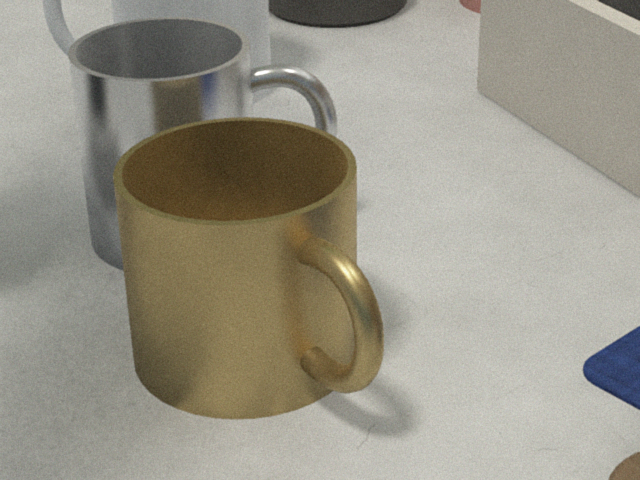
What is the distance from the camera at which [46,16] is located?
654 mm

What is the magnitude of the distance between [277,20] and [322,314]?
0.409 meters

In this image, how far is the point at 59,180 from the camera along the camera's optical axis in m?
0.602

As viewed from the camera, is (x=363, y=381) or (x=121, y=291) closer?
(x=363, y=381)

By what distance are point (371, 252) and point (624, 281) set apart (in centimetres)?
10.8

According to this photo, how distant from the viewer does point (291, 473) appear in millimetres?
410

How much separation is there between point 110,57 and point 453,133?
195 millimetres

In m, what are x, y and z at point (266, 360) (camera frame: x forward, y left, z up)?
(0.424, 0.019, -0.042)

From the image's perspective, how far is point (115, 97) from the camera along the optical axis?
19.05 inches

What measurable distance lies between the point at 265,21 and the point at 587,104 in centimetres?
18.6

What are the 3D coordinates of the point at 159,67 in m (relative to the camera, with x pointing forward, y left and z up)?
(0.551, 0.072, 0.078)

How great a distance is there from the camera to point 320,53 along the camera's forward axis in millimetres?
747

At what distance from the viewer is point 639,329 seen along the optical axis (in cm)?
47.7

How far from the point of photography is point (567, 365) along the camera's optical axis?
1.511ft

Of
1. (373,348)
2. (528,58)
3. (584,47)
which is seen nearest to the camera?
(373,348)

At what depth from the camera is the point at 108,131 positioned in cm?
49.4

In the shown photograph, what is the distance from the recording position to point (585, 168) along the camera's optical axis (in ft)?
1.983

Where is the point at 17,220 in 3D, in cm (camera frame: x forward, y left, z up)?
(56.7, 14.0, 0.9)

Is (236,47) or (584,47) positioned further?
(584,47)

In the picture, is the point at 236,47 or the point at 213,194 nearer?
the point at 213,194

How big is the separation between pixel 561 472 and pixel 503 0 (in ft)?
1.022

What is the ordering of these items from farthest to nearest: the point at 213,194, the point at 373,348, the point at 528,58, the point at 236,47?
1. the point at 528,58
2. the point at 236,47
3. the point at 213,194
4. the point at 373,348

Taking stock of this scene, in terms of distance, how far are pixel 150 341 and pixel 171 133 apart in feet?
0.264
